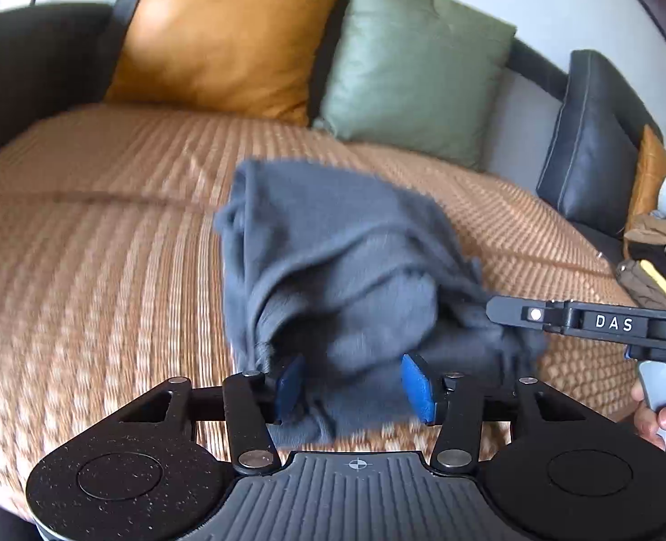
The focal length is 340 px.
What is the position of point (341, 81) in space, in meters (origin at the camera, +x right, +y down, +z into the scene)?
(0.012, -0.383, 0.608)

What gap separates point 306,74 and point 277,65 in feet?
0.22

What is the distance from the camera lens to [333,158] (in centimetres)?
54.0

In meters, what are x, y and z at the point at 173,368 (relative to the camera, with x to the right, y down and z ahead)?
(-0.095, 0.057, 0.178)

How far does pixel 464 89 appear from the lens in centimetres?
62.5

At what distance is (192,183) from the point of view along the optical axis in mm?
345

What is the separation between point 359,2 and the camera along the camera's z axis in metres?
0.53

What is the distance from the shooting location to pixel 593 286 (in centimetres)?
44.1

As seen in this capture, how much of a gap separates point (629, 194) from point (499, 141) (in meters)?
0.47

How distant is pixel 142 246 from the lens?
24.7 centimetres

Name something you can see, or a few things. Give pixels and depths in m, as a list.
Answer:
- mustard cushion [224, 42]: 0.494 m
- dark grey garment [333, 263]: 0.175 m
- dark leather cushion [590, 154]: 0.714 m
- woven tan sofa seat [94, 227]: 0.247 m
- green cushion [414, 73]: 0.596 m

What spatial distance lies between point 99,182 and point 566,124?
3.685 feet

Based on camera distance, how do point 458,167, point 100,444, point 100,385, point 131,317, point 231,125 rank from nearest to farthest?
1. point 100,444
2. point 100,385
3. point 131,317
4. point 231,125
5. point 458,167

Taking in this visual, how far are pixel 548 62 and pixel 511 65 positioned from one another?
0.535ft

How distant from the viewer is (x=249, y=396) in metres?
0.09

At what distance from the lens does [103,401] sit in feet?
0.48

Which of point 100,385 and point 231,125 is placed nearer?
point 100,385

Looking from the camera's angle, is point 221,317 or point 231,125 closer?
point 221,317
